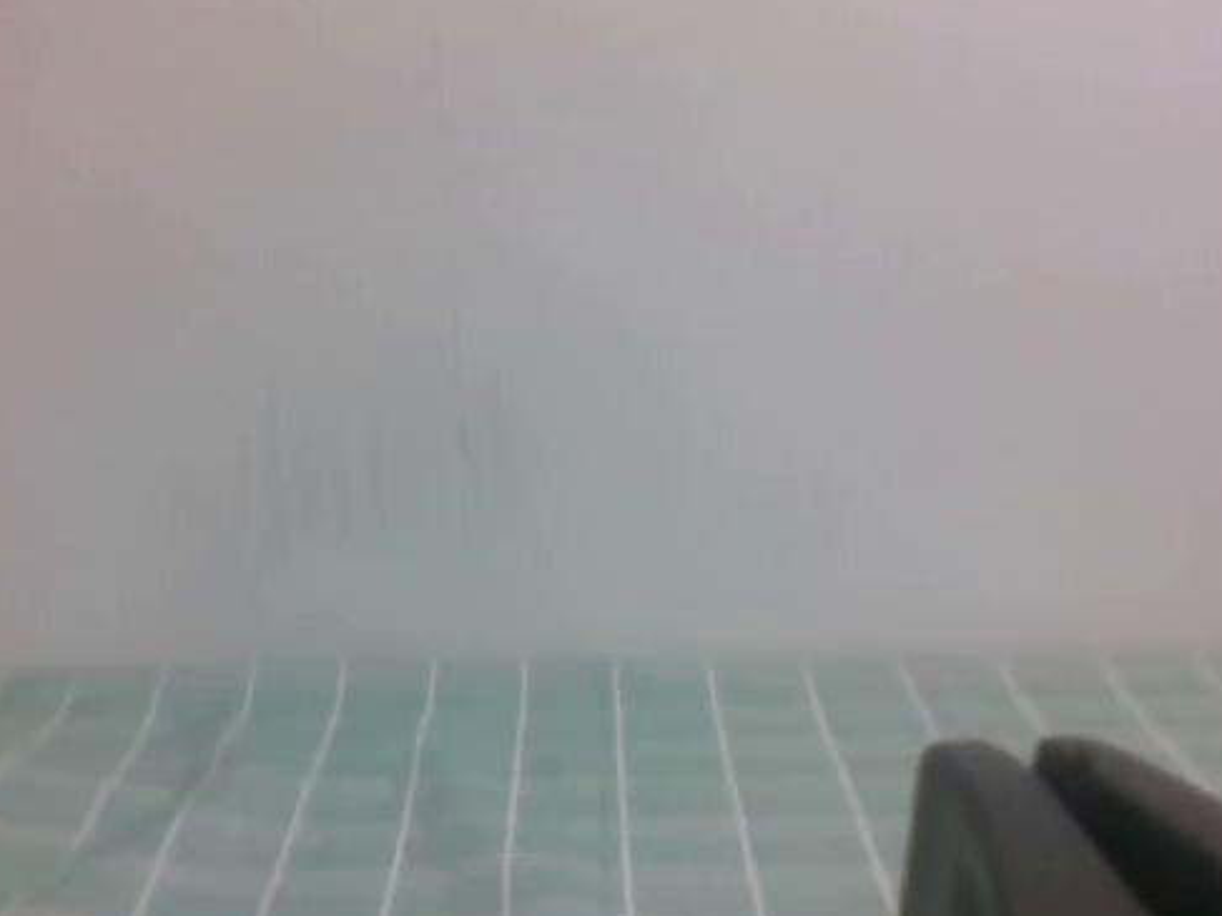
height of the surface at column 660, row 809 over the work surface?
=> Its height is 0.0 inches.
